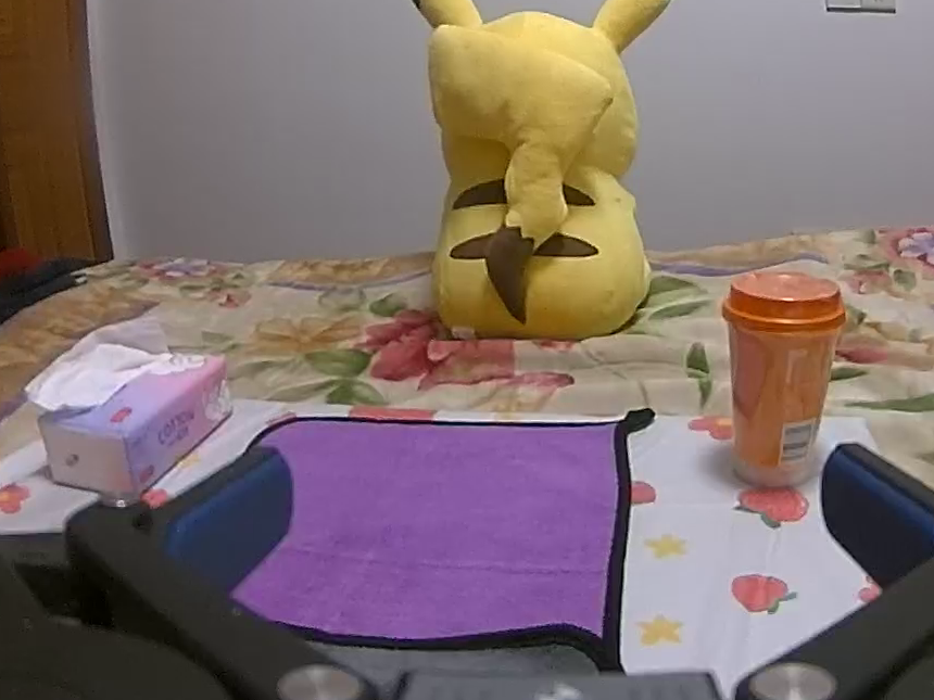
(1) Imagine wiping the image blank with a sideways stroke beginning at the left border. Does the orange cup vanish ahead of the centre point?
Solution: no
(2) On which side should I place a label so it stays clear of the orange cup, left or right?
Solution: left
